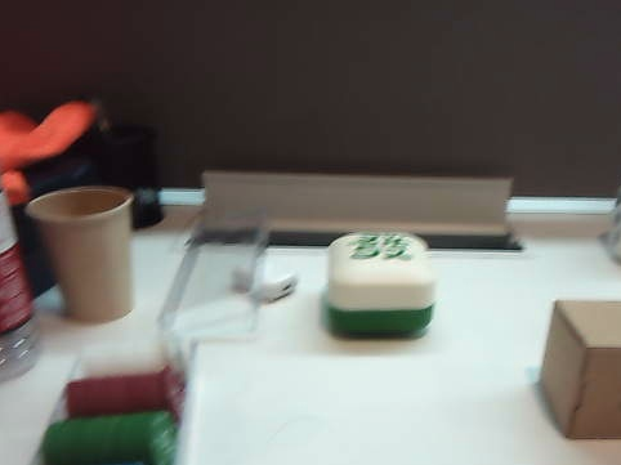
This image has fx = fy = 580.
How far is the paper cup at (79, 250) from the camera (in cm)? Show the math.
Physical size ≈ 10.8 cm
Edge pixels: (79, 188), (79, 318)
Size in pixels = 318 − 188 = 130 px
Depth = focal length × physical size / size in pixels = 580 × 10.8 / 130 = 48.2 cm
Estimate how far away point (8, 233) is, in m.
0.387
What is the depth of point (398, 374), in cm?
43.4
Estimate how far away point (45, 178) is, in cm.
52.6
